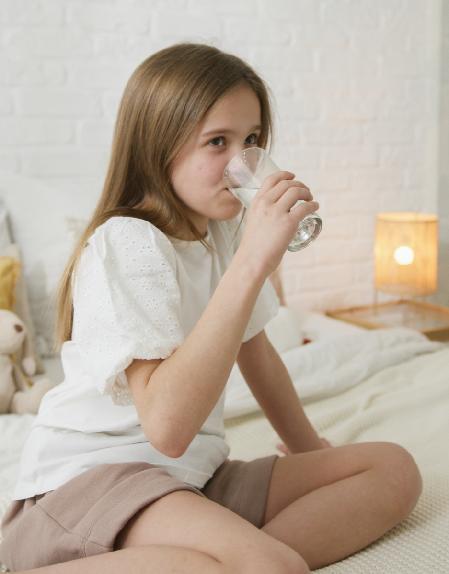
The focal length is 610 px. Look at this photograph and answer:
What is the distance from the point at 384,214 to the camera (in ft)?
8.29

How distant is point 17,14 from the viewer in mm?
1858

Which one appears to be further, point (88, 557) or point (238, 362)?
point (238, 362)

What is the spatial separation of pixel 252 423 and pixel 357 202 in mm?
1412

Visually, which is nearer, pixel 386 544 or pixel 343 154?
pixel 386 544

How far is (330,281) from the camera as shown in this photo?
2.52 m

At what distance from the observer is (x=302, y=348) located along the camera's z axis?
63.4 inches

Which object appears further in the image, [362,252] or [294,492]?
[362,252]

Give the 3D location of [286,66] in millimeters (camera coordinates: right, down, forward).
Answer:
(232, -823, 2293)

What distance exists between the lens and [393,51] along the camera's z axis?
2.50 m

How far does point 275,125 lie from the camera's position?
2.13 metres

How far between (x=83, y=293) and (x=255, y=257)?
0.78ft

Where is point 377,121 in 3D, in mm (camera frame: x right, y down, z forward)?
(626, -678, 2510)

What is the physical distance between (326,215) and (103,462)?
1.82 metres

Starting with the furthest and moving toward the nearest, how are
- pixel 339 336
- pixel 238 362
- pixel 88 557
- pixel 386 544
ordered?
pixel 339 336 > pixel 238 362 > pixel 386 544 > pixel 88 557

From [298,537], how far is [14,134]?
1.55 m

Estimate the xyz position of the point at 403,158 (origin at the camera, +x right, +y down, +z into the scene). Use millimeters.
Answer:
(754, -545, 2594)

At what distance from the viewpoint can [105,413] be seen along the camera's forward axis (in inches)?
33.7

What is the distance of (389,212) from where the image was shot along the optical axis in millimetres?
2605

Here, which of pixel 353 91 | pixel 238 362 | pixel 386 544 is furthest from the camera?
pixel 353 91

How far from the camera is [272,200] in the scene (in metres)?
0.77

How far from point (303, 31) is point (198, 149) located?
163 centimetres

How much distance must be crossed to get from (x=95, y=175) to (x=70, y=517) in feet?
4.75
